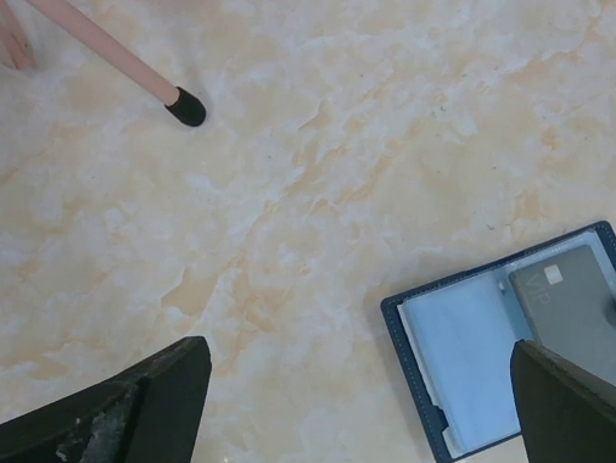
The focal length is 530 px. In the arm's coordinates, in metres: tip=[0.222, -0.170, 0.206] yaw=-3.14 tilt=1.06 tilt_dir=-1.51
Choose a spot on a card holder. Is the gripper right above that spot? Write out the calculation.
Card holder: at (464, 360)
Where the gripper would land: (385, 371)
Error right in the image ~ 0.047 m
Error up in the image ~ 0.007 m
Image right, in the arm's axes = (cos(yaw), sin(yaw)) = (cos(-3.14), sin(-3.14)) = (-1.000, -0.002)
Image up, in the arm's axes = (-sin(yaw), cos(yaw)) = (0.002, -1.000)
Move = error right * image right + error up * image up = 0.047 * (-1.000, -0.002) + 0.007 * (0.002, -1.000) = (-0.047, -0.007) m
Target = tip + move = (0.222, -0.170) + (-0.047, -0.007) = (0.175, -0.177) m
Length of the move = sqrt((-0.047)**2 + (-0.007)**2) = 0.048 m
Lined up (within 0.02 m)? 0.048 >= 0.02, so no
